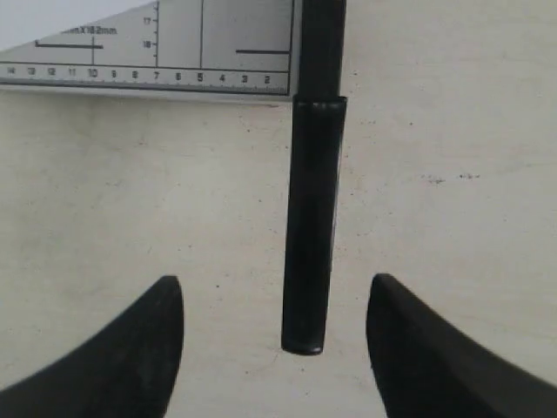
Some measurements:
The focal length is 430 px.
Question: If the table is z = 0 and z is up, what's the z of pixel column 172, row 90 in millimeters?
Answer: 37

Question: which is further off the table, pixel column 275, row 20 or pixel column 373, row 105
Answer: pixel column 275, row 20

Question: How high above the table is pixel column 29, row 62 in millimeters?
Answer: 37

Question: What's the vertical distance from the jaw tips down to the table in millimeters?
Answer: 111

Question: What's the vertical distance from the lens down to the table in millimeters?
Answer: 224

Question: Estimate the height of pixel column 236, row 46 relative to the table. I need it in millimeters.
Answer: 36

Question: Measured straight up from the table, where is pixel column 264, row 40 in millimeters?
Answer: 36

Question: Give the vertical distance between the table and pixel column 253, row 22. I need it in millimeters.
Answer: 36

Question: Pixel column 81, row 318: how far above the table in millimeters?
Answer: 0

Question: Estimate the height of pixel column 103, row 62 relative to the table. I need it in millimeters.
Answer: 37

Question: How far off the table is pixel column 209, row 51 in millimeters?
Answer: 36

